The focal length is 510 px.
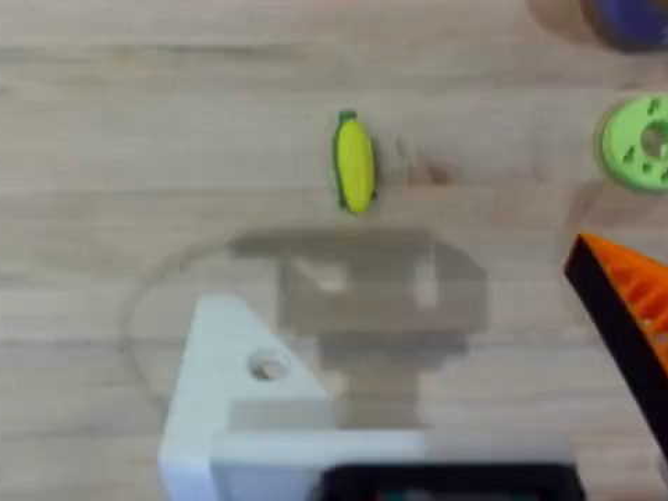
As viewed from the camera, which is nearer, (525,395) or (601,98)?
(525,395)

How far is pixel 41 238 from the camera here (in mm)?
471

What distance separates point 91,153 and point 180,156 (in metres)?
0.085

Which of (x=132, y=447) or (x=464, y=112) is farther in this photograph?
(x=464, y=112)

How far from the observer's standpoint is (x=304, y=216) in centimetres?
48.3

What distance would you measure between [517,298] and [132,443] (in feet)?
1.229

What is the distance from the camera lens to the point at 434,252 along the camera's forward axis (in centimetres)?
48.1

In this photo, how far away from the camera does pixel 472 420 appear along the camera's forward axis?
18.16 inches

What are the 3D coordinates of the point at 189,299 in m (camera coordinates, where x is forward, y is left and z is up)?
(0.468, 0.133, -0.046)

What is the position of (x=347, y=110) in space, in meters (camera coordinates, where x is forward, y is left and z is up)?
(0.496, -0.013, 0.136)

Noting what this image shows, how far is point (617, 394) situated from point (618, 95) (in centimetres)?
29.1

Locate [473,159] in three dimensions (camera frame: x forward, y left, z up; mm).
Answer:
(496, -136, 89)

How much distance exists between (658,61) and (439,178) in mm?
257

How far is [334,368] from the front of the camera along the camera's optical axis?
46.4 cm

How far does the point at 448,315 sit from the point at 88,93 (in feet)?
1.338

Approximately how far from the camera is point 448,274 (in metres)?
0.479

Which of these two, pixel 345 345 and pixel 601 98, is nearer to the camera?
pixel 345 345

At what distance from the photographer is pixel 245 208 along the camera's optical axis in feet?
1.583

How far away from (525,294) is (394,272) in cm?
12.5

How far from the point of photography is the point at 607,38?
51.6cm

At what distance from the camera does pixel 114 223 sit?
47.6cm
